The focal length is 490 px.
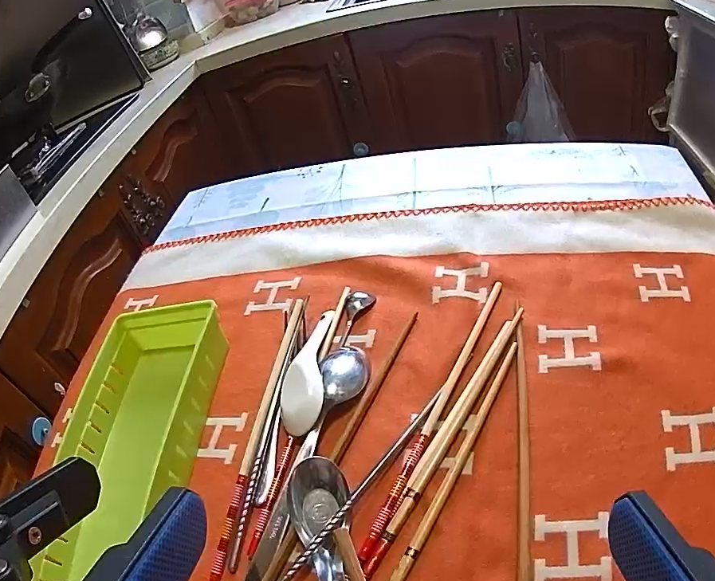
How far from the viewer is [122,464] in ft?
1.148

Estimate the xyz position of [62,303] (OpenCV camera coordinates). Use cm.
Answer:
(-44.6, 0.4, 64.2)

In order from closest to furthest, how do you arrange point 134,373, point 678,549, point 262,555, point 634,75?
point 678,549 < point 262,555 < point 134,373 < point 634,75

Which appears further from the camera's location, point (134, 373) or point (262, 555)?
point (134, 373)

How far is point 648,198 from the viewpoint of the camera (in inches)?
16.64

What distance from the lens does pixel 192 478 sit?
32.7cm

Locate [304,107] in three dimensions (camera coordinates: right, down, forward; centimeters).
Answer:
(-13.2, -43.7, 110.3)

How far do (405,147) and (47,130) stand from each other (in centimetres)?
82.1

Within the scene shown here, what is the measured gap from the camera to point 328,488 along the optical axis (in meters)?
0.284

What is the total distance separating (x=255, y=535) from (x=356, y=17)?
100.0cm

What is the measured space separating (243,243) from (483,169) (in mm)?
274

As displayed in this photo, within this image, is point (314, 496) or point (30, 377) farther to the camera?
point (30, 377)

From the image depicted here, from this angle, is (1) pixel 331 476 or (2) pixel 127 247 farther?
(2) pixel 127 247

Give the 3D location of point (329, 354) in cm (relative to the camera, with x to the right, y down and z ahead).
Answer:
(-2.1, 4.8, 36.8)

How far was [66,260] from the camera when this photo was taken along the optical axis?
659 millimetres

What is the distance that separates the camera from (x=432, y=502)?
265 mm

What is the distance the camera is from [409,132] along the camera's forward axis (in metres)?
1.126

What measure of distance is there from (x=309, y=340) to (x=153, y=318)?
0.158 meters

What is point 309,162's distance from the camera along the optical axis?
1204 mm

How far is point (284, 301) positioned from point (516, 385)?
0.219 metres

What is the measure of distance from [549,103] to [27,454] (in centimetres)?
117.8

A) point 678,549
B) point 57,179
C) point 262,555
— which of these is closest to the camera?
point 678,549

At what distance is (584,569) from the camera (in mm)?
213
